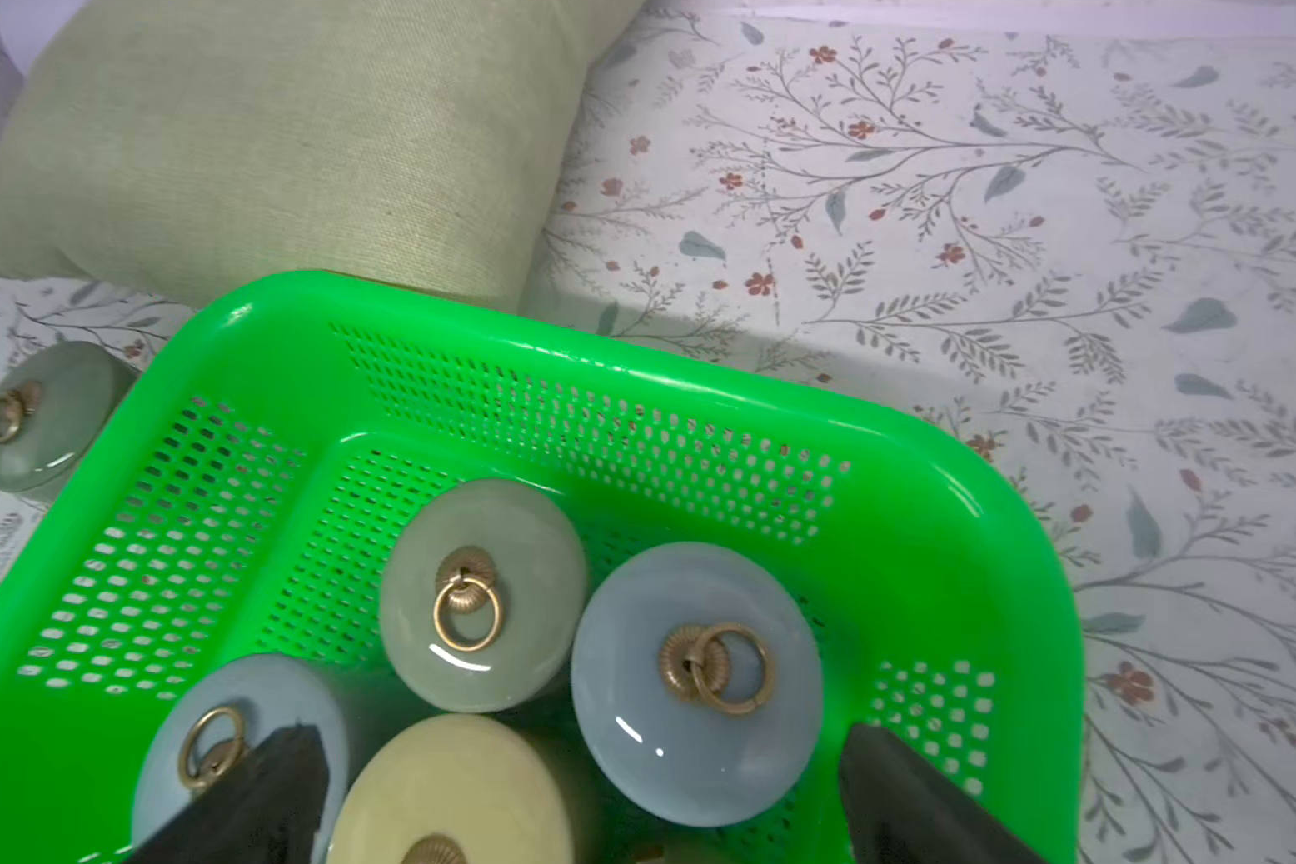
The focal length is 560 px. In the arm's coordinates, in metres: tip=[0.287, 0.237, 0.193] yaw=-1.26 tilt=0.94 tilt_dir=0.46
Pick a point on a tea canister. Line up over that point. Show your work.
Tea canister: pixel (696, 664)
Going straight down, the gripper lands at: (638, 753)
Error right in the picture ≈ 0.019 m
Error up in the picture ≈ 0.022 m
Picture right, in the arm's axes = (cos(yaw), sin(yaw)) = (cos(-1.26), sin(-1.26)) = (0.306, -0.952)
Picture up, in the arm's axes = (-sin(yaw), cos(yaw)) = (0.952, 0.306)
Move = error right * picture right + error up * picture up = 0.019 * (0.306, -0.952) + 0.022 * (0.952, 0.306) = (0.027, -0.011) m
New position = tip + move = (0.287, 0.237) + (0.027, -0.011) = (0.314, 0.226) m
Distance to move = sqrt(0.027^2 + (-0.011)^2) = 0.029 m
Lined up before the move (within 0.02 m)? 0.029 >= 0.02, so no
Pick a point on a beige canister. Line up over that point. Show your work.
Beige canister: pixel (463, 847)
Going straight down, the gripper lands at: (638, 753)
Error right in the picture ≈ -0.053 m
Error up in the picture ≈ -0.025 m
Picture right, in the arm's axes = (cos(yaw), sin(yaw)) = (cos(-1.26), sin(-1.26)) = (0.306, -0.952)
Picture up, in the arm's axes = (-sin(yaw), cos(yaw)) = (0.952, 0.306)
Move = error right * picture right + error up * picture up = -0.053 * (0.306, -0.952) + (-0.025) * (0.952, 0.306) = (-0.040, 0.043) m
New position = tip + move = (0.287, 0.237) + (-0.040, 0.043) = (0.247, 0.280) m
Distance to move = sqrt((-0.040)^2 + 0.043^2) = 0.059 m
Lined up before the move (within 0.02 m)? 0.059 >= 0.02, so no
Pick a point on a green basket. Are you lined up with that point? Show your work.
Green basket: pixel (335, 397)
Going straight down, the gripper lands at: (638, 753)
Error right in the picture ≈ -0.174 m
Error up in the picture ≈ 0.166 m
Picture right, in the arm's axes = (cos(yaw), sin(yaw)) = (cos(-1.26), sin(-1.26)) = (0.306, -0.952)
Picture up, in the arm's axes = (-sin(yaw), cos(yaw)) = (0.952, 0.306)
Move = error right * picture right + error up * picture up = -0.174 * (0.306, -0.952) + 0.166 * (0.952, 0.306) = (0.105, 0.216) m
New position = tip + move = (0.287, 0.237) + (0.105, 0.216) = (0.392, 0.453) m
Distance to move = sqrt(0.105^2 + 0.216^2) = 0.240 m
Lined up (within 0.02 m)? 0.240 >= 0.02, so no
